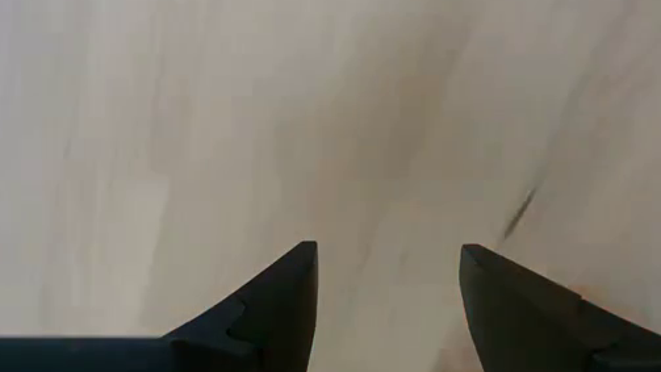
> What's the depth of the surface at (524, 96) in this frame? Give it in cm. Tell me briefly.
The distance from the camera to the surface at (524, 96) is 16.4 cm.
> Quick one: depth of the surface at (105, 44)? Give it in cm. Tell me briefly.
The z-distance from the camera to the surface at (105, 44) is 17.4 cm.
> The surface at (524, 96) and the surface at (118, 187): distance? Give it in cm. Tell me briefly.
Going straight from the surface at (524, 96) to the surface at (118, 187) covers 17.5 cm.
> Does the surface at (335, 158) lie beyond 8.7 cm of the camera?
Yes
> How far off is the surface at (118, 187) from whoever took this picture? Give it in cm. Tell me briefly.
The camera is separated from the surface at (118, 187) by 19.0 cm.
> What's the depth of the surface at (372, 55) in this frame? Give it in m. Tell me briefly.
The distance between the lens and the surface at (372, 55) is 0.165 m.
